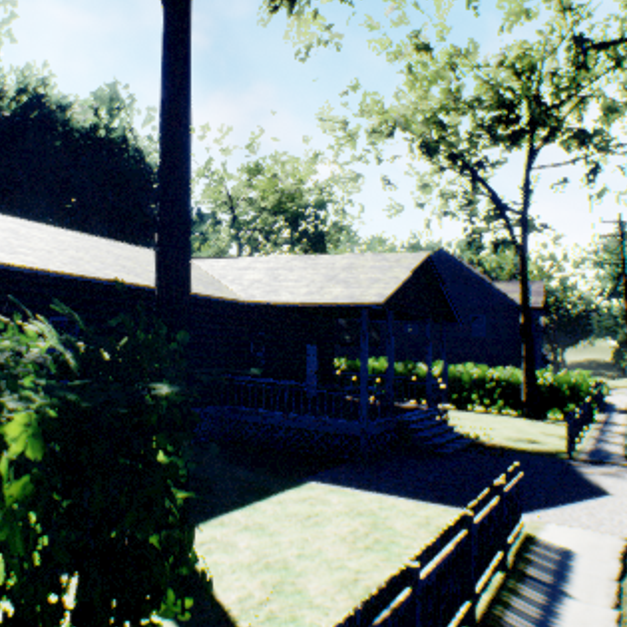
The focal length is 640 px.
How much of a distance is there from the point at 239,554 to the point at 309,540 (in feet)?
5.06

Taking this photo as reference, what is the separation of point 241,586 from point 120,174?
1891 inches

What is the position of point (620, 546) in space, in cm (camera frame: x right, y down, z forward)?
(509, 383, 1300)

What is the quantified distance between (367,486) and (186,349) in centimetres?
787

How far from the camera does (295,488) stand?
15.5m

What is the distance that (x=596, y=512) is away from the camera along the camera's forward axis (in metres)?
15.8

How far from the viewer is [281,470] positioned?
687 inches

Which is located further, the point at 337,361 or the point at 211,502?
the point at 337,361

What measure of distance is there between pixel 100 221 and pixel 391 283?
128 ft

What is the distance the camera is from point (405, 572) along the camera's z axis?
661 centimetres

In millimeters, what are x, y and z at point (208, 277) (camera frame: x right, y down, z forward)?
(-3934, -1356, 23319)

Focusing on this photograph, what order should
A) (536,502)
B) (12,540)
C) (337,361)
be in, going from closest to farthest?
(12,540)
(536,502)
(337,361)

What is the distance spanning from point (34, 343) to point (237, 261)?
22.9 meters

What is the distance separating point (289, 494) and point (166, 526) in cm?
539

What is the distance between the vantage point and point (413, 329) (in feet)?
210

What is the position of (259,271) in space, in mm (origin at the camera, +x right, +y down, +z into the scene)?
(-2120, -1658, 24430)

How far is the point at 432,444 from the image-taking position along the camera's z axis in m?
21.9

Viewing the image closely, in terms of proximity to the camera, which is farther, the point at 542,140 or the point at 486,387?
the point at 486,387

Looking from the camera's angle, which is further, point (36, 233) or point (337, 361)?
point (337, 361)

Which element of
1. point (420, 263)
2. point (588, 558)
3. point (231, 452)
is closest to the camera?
point (588, 558)

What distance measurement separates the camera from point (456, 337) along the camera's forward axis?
53.0 metres

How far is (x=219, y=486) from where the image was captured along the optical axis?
1498 cm

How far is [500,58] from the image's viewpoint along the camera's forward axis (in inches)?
1280
